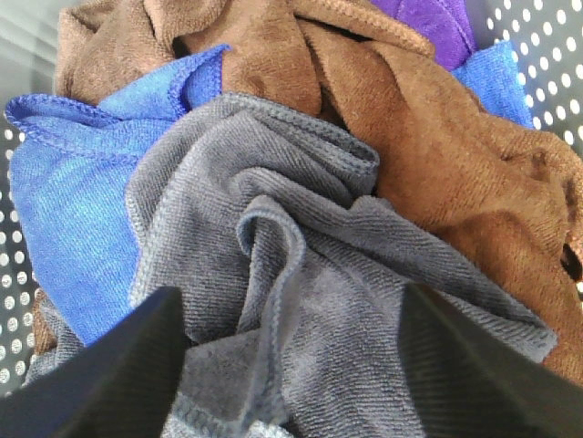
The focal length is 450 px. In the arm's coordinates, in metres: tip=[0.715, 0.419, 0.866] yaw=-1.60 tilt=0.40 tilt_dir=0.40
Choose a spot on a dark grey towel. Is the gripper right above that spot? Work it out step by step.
Dark grey towel: at (294, 273)
Spot straight below the gripper: (289, 317)
Gap right in the picture ~ 0.001 m
Gap up in the picture ~ 0.012 m
Picture right, in the arm's axes = (cos(yaw), sin(yaw)) = (cos(-1.60), sin(-1.60)) = (-0.029, -1.000)
Picture up, in the arm's axes = (-sin(yaw), cos(yaw)) = (1.000, -0.029)
Move = gap right * picture right + gap up * picture up = 0.001 * (-0.029, -1.000) + 0.012 * (1.000, -0.029) = (0.012, -0.001) m
Goal = tip + move = (0.715, 0.419) + (0.012, -0.001) = (0.727, 0.418) m
Distance to move = sqrt(0.012**2 + (-0.001)**2) = 0.012 m
Lined up (within 0.02 m)? 0.012 < 0.02, so yes
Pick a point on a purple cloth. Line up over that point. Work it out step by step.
Purple cloth: at (440, 20)
Spot straight below the gripper: (289, 317)
Gap right in the picture ~ 0.056 m
Gap up in the picture ~ 0.122 m
Picture right, in the arm's axes = (cos(yaw), sin(yaw)) = (cos(-1.60), sin(-1.60)) = (-0.029, -1.000)
Picture up, in the arm's axes = (-sin(yaw), cos(yaw)) = (1.000, -0.029)
Move = gap right * picture right + gap up * picture up = 0.056 * (-0.029, -1.000) + 0.122 * (1.000, -0.029) = (0.120, -0.060) m
Goal = tip + move = (0.715, 0.419) + (0.120, -0.060) = (0.835, 0.359) m
Distance to move = sqrt(0.120**2 + (-0.060)**2) = 0.134 m
Lined up already (within 0.02 m)? 0.134 >= 0.02, so no
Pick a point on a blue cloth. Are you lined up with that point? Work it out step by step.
Blue cloth: at (74, 164)
Spot straight below the gripper: (289, 317)
Gap right in the picture ~ -0.101 m
Gap up in the picture ~ 0.045 m
Picture right, in the arm's axes = (cos(yaw), sin(yaw)) = (cos(-1.60), sin(-1.60)) = (-0.029, -1.000)
Picture up, in the arm's axes = (-sin(yaw), cos(yaw)) = (1.000, -0.029)
Move = gap right * picture right + gap up * picture up = -0.101 * (-0.029, -1.000) + 0.045 * (1.000, -0.029) = (0.048, 0.100) m
Goal = tip + move = (0.715, 0.419) + (0.048, 0.100) = (0.763, 0.519) m
Distance to move = sqrt(0.048**2 + 0.100**2) = 0.111 m
Lined up (within 0.02 m)? 0.111 >= 0.02, so no
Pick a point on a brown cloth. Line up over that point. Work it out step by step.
Brown cloth: at (486, 182)
Spot straight below the gripper: (289, 317)
Gap right in the picture ~ 0.061 m
Gap up in the picture ~ 0.039 m
Picture right, in the arm's axes = (cos(yaw), sin(yaw)) = (cos(-1.60), sin(-1.60)) = (-0.029, -1.000)
Picture up, in the arm's axes = (-sin(yaw), cos(yaw)) = (1.000, -0.029)
Move = gap right * picture right + gap up * picture up = 0.061 * (-0.029, -1.000) + 0.039 * (1.000, -0.029) = (0.037, -0.062) m
Goal = tip + move = (0.715, 0.419) + (0.037, -0.062) = (0.752, 0.357) m
Distance to move = sqrt(0.037**2 + (-0.062)**2) = 0.072 m
Lined up already (within 0.02 m)? 0.072 >= 0.02, so no
